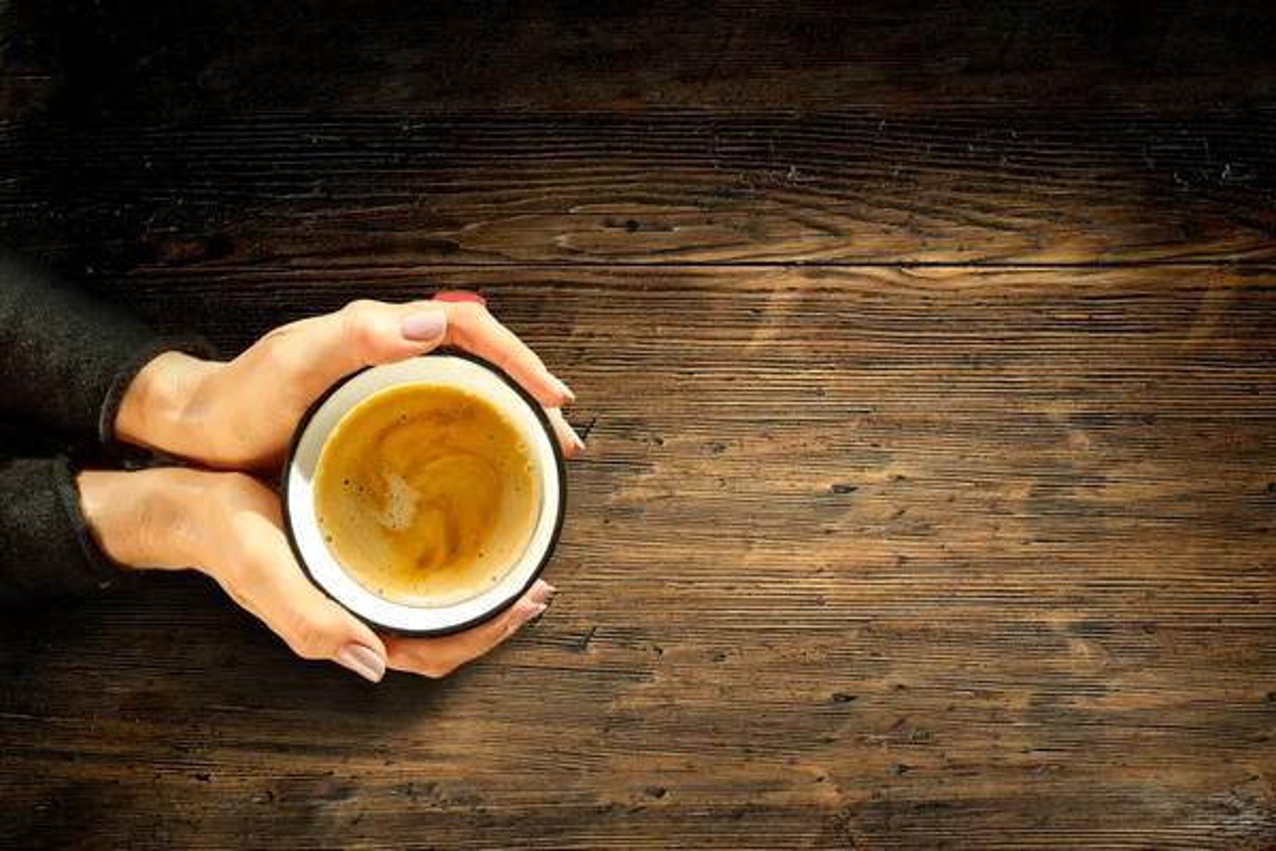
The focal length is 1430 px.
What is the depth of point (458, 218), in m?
0.526
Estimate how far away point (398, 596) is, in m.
0.465
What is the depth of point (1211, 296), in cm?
53.0
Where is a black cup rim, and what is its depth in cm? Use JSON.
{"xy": [494, 609], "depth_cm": 45.0}
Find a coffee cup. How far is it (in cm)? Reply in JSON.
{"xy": [424, 494], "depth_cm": 46.9}
